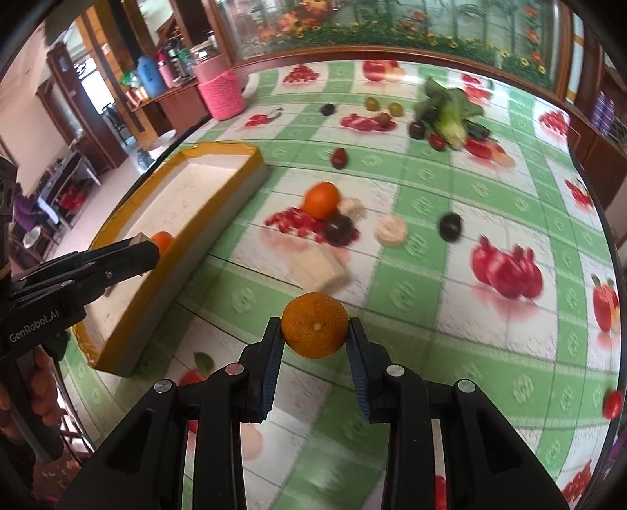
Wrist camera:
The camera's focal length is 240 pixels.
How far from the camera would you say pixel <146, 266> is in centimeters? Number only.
12.5

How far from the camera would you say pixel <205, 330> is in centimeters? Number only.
18.9

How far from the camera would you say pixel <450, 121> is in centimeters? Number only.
23.9

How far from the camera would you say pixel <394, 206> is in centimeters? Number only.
22.1

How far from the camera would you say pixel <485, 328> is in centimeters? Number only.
14.7

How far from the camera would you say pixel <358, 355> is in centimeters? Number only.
8.9

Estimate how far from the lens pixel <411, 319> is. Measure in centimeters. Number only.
16.6

